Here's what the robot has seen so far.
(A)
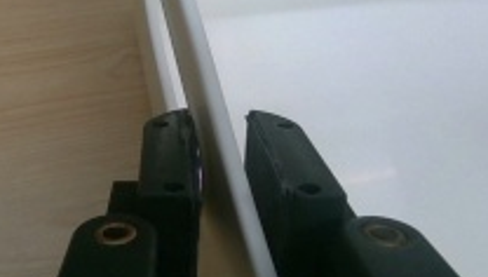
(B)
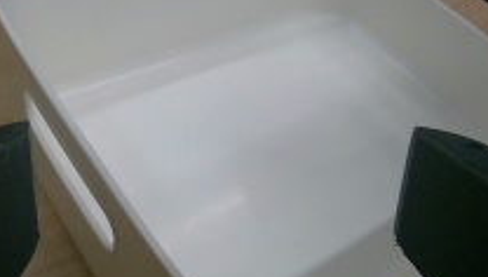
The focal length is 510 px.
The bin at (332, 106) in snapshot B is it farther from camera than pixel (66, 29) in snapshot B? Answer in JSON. {"answer": true}
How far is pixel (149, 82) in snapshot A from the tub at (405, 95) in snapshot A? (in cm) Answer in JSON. {"answer_cm": 10.3}
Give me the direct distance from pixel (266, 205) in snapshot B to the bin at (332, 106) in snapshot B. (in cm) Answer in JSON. {"answer_cm": 9.5}
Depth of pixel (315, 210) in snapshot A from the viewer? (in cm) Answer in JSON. {"answer_cm": 7.8}
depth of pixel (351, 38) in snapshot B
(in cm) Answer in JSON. {"answer_cm": 39.1}
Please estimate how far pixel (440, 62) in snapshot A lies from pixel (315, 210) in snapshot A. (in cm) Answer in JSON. {"answer_cm": 17.0}
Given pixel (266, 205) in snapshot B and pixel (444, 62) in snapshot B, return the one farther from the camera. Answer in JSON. {"answer": "pixel (444, 62) in snapshot B"}
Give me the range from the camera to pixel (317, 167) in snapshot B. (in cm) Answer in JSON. {"answer_cm": 29.9}
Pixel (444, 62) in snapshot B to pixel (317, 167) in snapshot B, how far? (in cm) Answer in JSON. {"answer_cm": 12.4}
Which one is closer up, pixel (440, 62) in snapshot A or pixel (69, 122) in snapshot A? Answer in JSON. {"answer": "pixel (69, 122) in snapshot A"}
